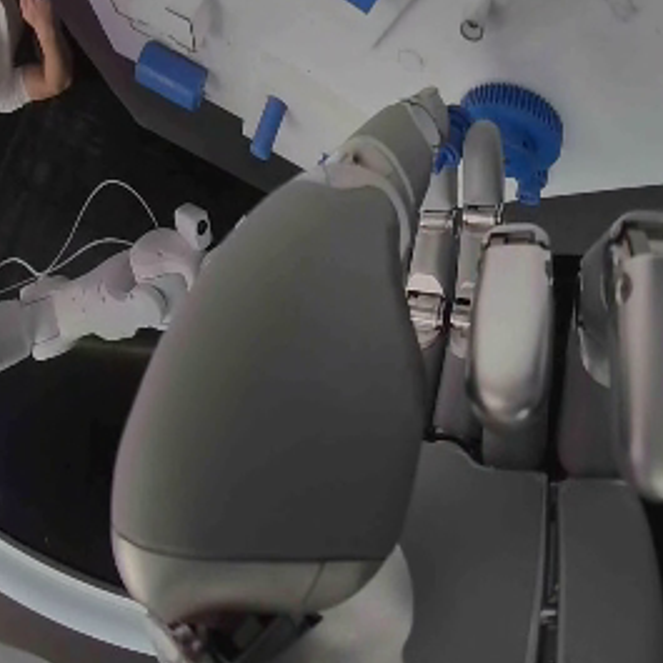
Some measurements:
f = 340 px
What is the depth value of the spot at (x=78, y=416)?
1039 millimetres
Which of the spot at (x=656, y=193) and the spot at (x=86, y=218) is at the front, depth-wise?
the spot at (x=656, y=193)
Estimate the distance from the camera to the spot at (x=121, y=1).
148 millimetres
which is deeper the spot at (x=626, y=63) or the spot at (x=91, y=516)
the spot at (x=91, y=516)
What distance separates the spot at (x=81, y=161) from the camera?
1076 millimetres
The spot at (x=626, y=63) to the spot at (x=81, y=161), how far?
1560 millimetres
